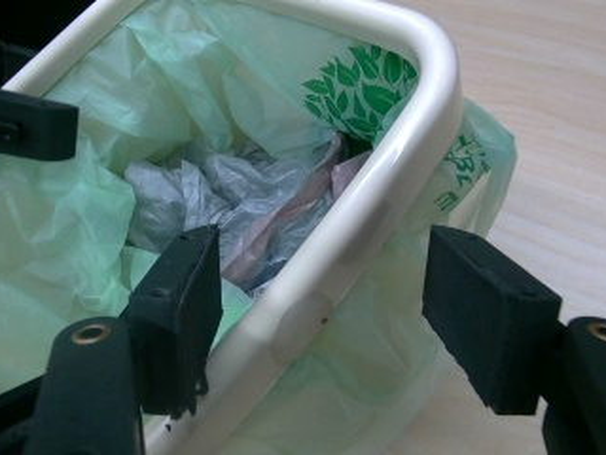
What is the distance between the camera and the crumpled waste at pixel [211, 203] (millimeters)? roughly 193mm
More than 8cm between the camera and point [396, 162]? yes
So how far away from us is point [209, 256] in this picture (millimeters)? roughly 86mm
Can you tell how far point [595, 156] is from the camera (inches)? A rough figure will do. roughly 9in
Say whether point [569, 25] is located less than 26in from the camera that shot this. yes
